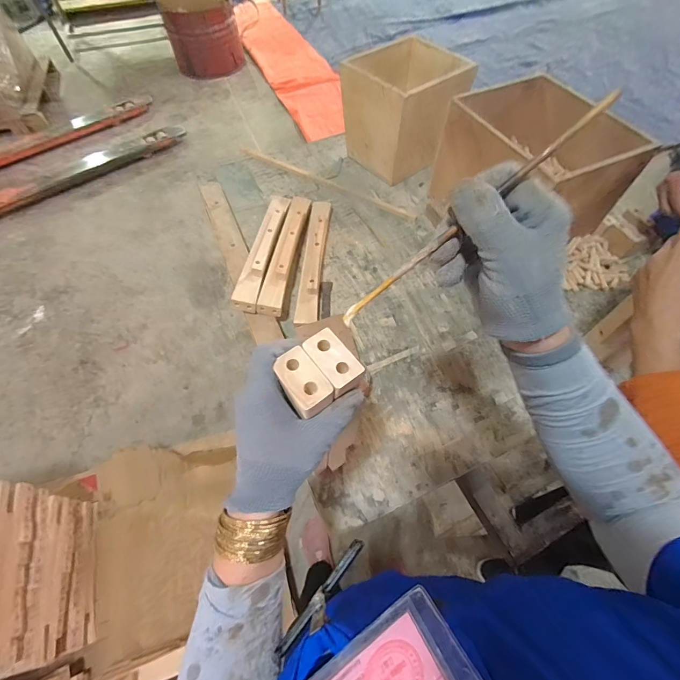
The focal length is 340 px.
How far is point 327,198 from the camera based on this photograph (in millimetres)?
942

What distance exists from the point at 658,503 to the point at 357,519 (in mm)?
386

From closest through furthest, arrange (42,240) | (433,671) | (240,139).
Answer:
1. (433,671)
2. (42,240)
3. (240,139)

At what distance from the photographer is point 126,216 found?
2165 mm

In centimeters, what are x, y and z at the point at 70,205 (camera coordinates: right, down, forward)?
(-175.9, -87.8, 223.6)

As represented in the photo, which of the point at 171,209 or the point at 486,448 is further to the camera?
the point at 171,209

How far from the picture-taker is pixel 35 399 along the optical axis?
152.0 centimetres

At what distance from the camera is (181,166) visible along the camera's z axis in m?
2.387

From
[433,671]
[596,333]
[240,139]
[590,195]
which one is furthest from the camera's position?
[240,139]

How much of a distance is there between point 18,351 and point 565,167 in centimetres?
230.3

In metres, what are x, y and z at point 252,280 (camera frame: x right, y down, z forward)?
(-0.176, -0.120, 0.687)

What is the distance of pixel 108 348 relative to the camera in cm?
161.8

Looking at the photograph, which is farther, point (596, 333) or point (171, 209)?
point (171, 209)

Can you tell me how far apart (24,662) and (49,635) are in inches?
2.63

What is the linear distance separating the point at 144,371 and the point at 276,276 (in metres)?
1.160

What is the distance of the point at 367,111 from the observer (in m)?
0.867

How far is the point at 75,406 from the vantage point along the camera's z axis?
149.4 cm

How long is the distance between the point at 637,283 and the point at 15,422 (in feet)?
6.820

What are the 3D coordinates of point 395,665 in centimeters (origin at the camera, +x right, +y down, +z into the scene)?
(3.1, 18.1, 19.1)

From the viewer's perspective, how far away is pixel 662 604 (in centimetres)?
21.7

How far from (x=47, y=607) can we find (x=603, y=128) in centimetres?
173.8

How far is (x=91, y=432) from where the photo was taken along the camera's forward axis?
1.435 meters

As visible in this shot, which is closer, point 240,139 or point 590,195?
point 590,195
